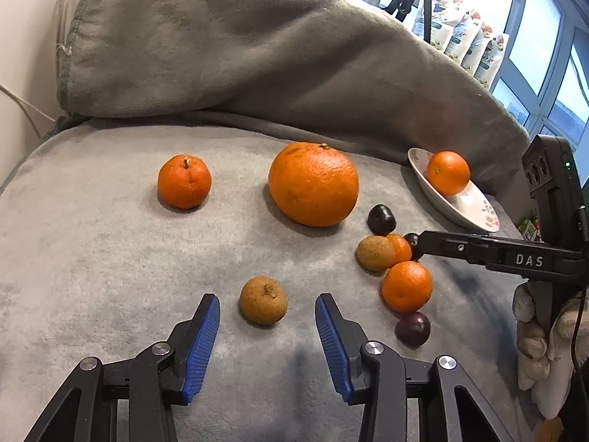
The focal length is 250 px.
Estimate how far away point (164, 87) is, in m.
0.222
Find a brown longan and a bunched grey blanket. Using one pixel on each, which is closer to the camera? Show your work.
Brown longan: at (263, 300), depth ≈ 12.8 cm
Bunched grey blanket: at (252, 51), depth ≈ 21.1 cm
Comparison: 12.8 < 21.1
Closer to the camera: brown longan
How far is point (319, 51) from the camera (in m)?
0.218
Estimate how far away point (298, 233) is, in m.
0.192
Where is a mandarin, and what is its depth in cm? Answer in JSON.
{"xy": [184, 182], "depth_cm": 16.9}
